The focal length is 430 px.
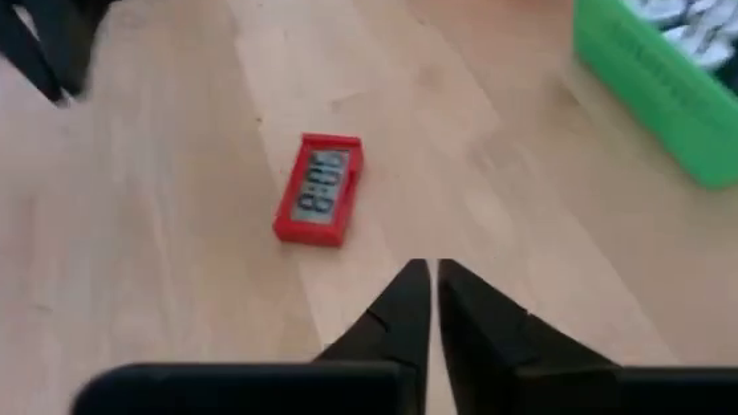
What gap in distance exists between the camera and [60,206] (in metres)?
0.27

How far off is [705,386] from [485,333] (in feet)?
0.12

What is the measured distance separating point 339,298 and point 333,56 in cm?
17.9

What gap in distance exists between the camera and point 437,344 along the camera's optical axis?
0.632ft

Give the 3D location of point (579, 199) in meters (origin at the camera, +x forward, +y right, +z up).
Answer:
(0.221, 0.111, 0.004)

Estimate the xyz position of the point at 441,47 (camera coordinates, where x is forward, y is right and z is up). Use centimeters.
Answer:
(29.6, 5.1, 11.2)

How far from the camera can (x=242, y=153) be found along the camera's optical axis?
0.881 feet

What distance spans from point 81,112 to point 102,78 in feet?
0.11

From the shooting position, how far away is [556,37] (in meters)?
0.29

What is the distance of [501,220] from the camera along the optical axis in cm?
22.0

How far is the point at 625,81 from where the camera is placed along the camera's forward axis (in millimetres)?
235

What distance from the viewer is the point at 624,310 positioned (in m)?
0.19

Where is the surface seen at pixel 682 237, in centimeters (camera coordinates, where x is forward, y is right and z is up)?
(20.2, 15.4, -1.5)

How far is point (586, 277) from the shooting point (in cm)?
19.9

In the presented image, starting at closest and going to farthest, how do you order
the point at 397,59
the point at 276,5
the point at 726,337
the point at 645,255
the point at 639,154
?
the point at 726,337 < the point at 645,255 < the point at 639,154 < the point at 397,59 < the point at 276,5

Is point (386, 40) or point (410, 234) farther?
point (386, 40)

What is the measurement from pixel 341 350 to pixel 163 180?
0.24 metres

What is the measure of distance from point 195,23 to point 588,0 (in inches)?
11.39

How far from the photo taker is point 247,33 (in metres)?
0.33

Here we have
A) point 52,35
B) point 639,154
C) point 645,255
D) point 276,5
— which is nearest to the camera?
point 52,35

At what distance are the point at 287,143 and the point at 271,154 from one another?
12 mm

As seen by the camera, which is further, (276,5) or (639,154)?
(276,5)

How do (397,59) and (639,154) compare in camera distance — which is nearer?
(639,154)
